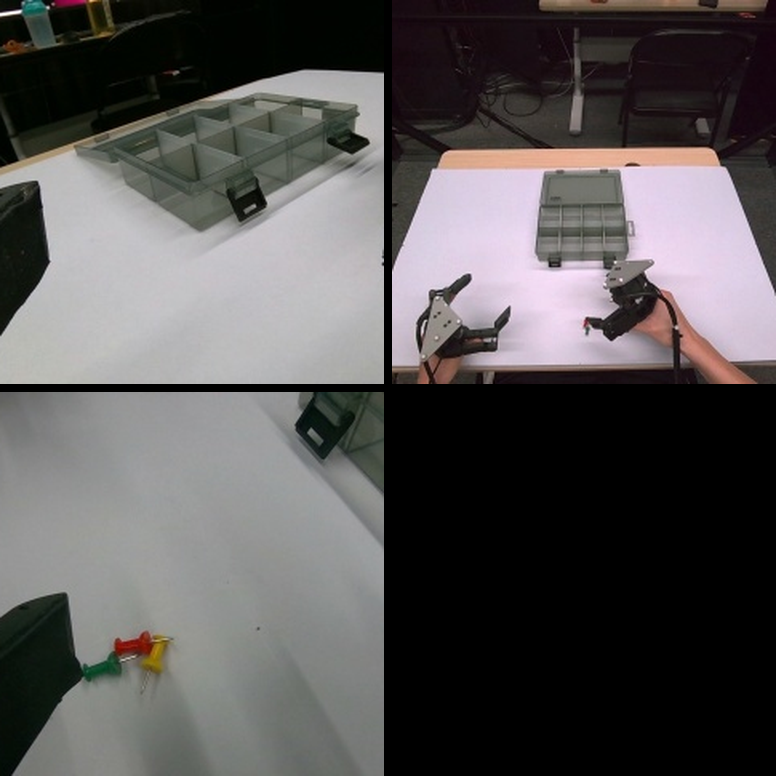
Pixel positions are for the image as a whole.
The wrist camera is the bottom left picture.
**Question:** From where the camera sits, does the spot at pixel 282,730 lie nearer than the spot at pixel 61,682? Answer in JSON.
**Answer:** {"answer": false}

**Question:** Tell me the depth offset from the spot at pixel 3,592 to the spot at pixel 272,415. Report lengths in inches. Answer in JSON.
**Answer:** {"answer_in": 1.8}

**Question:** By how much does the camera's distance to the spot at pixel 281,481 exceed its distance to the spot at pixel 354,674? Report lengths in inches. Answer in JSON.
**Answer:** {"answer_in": 1.9}

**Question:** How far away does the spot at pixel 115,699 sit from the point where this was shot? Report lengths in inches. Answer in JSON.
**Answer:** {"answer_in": 5.2}

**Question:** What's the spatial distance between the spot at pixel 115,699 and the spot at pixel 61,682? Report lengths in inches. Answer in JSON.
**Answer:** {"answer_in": 2.0}

